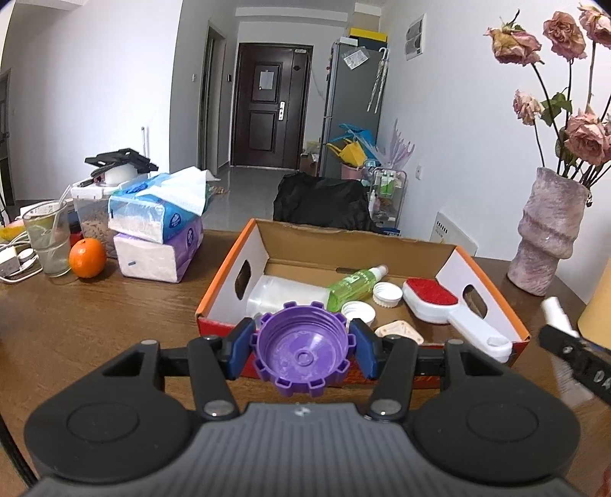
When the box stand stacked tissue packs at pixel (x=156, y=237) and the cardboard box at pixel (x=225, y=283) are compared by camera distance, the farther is the box stand stacked tissue packs.
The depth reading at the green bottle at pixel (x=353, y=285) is 36.1 cm.
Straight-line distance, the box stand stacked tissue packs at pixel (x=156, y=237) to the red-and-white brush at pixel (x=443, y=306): 35.4 cm.
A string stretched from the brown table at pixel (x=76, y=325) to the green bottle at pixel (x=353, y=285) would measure 36.1 cm.
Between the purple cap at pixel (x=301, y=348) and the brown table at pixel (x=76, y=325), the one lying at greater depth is the brown table.
